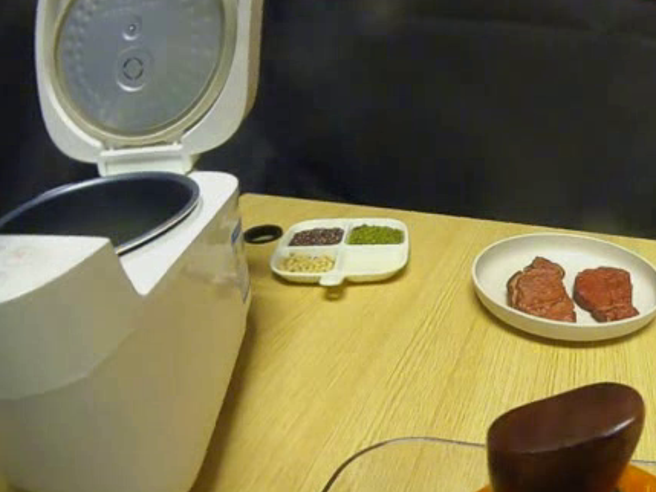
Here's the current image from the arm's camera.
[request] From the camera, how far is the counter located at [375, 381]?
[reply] 391 millimeters.
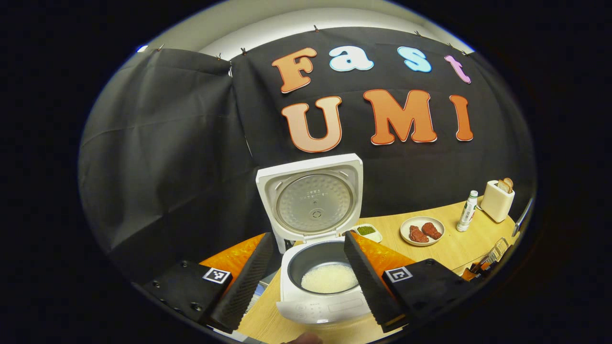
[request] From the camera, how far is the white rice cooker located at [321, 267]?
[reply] 387 millimeters.
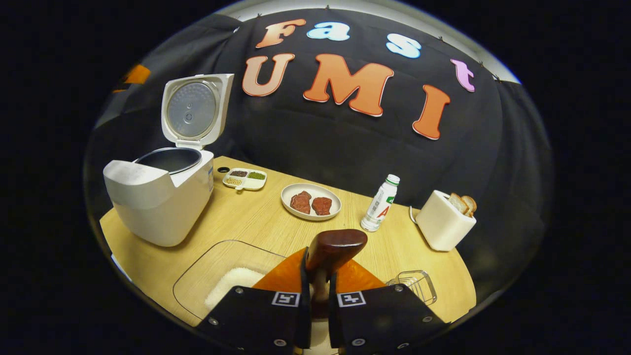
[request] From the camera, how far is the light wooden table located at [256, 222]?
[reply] 391 millimeters.
